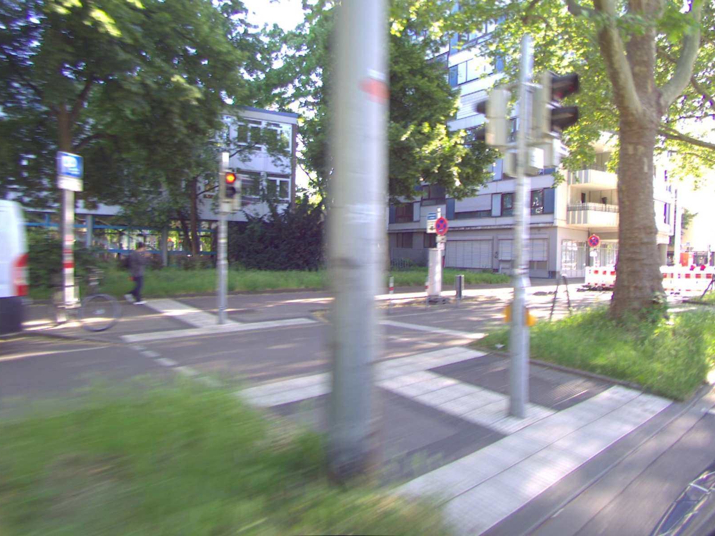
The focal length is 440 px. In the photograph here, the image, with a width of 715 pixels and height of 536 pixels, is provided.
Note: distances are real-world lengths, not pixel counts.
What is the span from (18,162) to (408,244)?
32204 millimetres

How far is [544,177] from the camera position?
3221 centimetres

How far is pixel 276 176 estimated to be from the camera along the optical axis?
3376 centimetres

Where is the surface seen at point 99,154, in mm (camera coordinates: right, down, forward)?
(-9220, -3902, 15588)

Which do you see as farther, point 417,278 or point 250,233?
point 250,233

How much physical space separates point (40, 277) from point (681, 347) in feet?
46.7

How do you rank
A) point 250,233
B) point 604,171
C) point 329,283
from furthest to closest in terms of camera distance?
point 604,171, point 250,233, point 329,283

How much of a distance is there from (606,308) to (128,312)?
409 inches

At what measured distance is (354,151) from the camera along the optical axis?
261cm

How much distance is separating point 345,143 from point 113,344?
20.3ft

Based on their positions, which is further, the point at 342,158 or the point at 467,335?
the point at 467,335

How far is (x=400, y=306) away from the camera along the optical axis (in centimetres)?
1348

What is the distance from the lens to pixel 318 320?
32.7ft

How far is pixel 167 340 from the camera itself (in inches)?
296

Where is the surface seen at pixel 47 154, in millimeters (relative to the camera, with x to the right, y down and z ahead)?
(-10394, -3662, 14589)

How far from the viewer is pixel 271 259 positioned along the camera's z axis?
26.5 m

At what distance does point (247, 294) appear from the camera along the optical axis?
14.3m

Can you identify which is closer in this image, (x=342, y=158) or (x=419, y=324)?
(x=342, y=158)

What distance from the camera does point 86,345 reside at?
700 cm

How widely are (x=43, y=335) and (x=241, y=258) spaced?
58.7 feet

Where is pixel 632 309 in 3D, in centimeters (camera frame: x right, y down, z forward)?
(478, 69, 784)

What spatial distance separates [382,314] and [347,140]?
8963 millimetres

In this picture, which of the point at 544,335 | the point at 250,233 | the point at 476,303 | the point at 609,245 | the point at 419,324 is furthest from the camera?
the point at 609,245
